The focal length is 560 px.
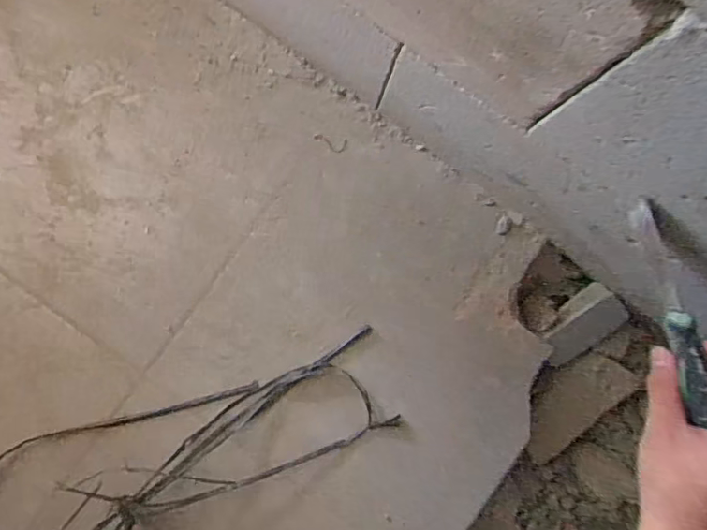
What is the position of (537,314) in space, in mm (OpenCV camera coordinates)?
(216, 58, 680)

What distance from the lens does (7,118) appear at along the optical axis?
2.039 feet

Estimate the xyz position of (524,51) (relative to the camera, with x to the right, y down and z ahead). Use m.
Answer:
(0.113, -0.142, 0.381)

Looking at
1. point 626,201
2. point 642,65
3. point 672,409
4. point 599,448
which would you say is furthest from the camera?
point 599,448

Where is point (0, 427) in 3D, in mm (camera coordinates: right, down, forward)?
(-398, 183, 605)

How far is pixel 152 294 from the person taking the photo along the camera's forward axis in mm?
627

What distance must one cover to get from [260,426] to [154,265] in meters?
0.221

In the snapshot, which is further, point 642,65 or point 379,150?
point 379,150

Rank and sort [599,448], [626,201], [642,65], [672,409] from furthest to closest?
1. [599,448]
2. [626,201]
3. [672,409]
4. [642,65]

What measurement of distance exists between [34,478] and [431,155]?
58.2cm

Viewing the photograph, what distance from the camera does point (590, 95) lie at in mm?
385

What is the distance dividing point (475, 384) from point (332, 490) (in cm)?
20.5

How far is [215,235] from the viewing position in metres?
0.639

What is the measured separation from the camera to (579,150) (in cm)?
45.5

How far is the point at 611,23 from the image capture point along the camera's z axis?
12.35 inches

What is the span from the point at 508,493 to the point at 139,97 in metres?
0.682

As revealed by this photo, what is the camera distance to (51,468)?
0.613m

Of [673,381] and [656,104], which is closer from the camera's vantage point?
[656,104]

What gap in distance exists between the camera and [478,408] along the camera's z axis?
672 millimetres

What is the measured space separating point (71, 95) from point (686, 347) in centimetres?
66.1

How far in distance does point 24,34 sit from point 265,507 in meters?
0.613

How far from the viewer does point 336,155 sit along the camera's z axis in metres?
0.657

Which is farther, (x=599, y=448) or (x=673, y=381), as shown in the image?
(x=599, y=448)
